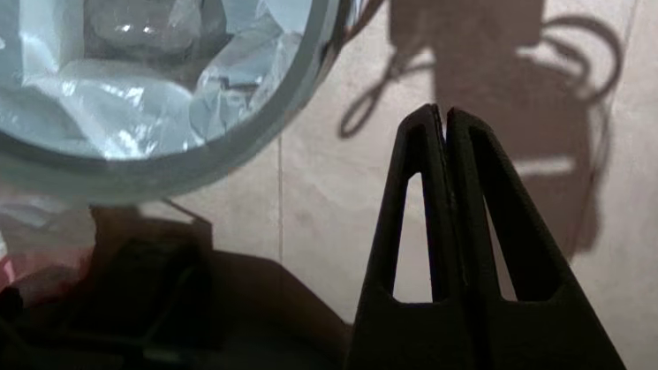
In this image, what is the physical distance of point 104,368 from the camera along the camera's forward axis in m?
0.462

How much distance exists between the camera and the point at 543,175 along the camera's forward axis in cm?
53.5

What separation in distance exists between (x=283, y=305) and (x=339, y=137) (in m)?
0.224

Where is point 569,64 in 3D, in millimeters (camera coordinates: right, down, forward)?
(213, -108, 478)

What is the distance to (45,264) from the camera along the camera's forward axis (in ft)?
1.707

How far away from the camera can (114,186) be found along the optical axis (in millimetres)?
291

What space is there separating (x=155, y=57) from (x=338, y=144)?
0.969 ft

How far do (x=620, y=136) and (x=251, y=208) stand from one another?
1.239ft

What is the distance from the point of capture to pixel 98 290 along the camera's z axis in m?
0.563

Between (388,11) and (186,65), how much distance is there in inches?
10.30

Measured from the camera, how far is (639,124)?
1.607 feet

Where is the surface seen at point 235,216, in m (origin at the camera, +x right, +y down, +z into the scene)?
(-0.098, 0.032, 0.629)

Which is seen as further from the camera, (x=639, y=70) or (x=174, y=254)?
(x=174, y=254)

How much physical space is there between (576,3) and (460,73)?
0.116m

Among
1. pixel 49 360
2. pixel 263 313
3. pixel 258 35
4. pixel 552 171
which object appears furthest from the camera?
pixel 263 313

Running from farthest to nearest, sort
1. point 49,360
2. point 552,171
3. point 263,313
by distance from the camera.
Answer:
point 263,313 → point 552,171 → point 49,360

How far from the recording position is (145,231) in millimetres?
663

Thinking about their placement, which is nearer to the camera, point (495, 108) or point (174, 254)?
point (495, 108)

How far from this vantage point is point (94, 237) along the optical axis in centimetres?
58.4

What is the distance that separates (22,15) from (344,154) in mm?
335

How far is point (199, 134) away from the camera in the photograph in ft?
0.914

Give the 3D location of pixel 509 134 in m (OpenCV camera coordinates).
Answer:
(0.171, -0.048, 0.523)
